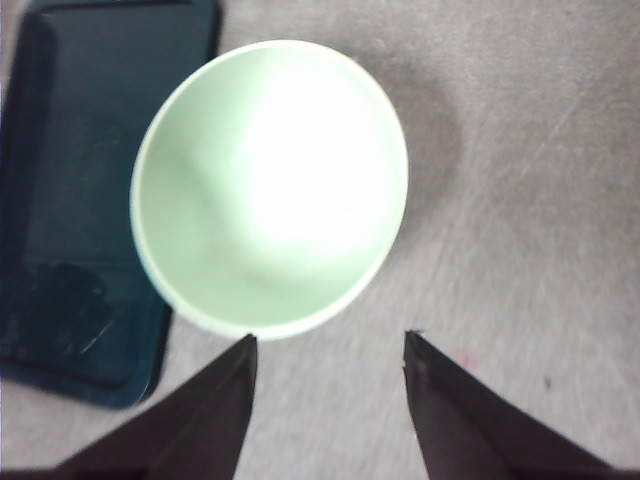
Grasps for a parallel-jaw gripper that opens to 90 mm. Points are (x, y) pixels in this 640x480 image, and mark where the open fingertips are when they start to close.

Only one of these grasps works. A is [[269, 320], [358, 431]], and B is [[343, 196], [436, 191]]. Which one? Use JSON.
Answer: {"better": "B", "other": "finger_hits_object"}

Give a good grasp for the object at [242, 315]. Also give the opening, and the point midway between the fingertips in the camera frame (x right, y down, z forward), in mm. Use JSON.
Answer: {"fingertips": [[209, 331], [251, 254]], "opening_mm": 47, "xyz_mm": [-52, 29, 240]}

